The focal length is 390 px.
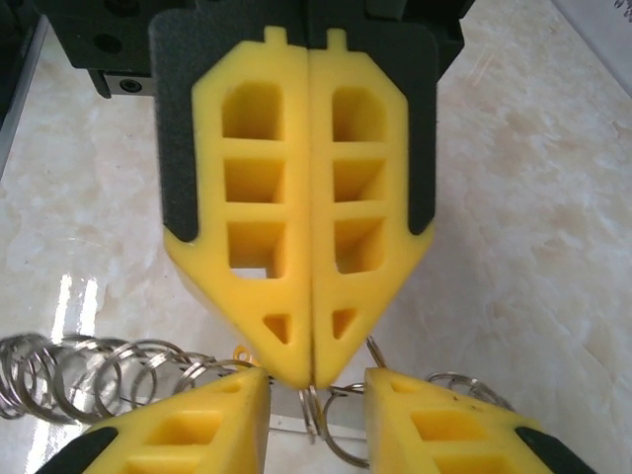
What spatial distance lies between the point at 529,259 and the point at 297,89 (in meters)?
0.34

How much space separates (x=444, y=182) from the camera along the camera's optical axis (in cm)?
37.4

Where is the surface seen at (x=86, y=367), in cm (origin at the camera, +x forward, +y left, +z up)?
(23.1, 13.8, -7.6)

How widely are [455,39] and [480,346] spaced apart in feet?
0.80

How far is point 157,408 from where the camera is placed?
0.234ft

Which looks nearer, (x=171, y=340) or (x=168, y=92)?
(x=168, y=92)

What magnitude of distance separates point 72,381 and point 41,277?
0.267ft

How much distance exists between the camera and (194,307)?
0.27m

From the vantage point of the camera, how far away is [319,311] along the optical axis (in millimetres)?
72

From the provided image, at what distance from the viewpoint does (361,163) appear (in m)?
0.07

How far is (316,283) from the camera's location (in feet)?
0.23

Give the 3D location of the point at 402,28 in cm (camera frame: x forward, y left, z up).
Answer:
(7.4, -1.6, 4.1)

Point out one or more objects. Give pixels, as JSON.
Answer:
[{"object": "silver keyring", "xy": [98, 375]}]

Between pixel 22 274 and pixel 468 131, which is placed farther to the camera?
pixel 468 131

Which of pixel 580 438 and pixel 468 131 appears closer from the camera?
pixel 580 438

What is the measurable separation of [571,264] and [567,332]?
0.07 meters

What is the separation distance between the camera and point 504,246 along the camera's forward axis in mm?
346

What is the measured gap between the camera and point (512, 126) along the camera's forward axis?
1.437 ft
